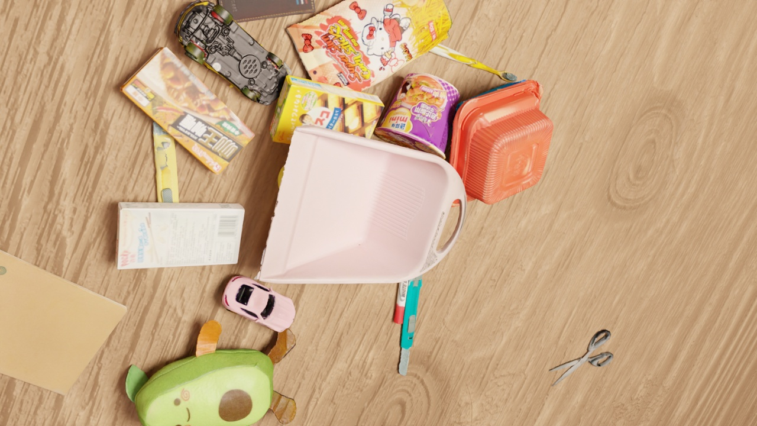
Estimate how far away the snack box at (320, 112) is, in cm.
74.7
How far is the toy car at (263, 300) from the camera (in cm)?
79.7
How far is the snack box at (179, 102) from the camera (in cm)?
68.4
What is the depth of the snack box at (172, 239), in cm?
71.9
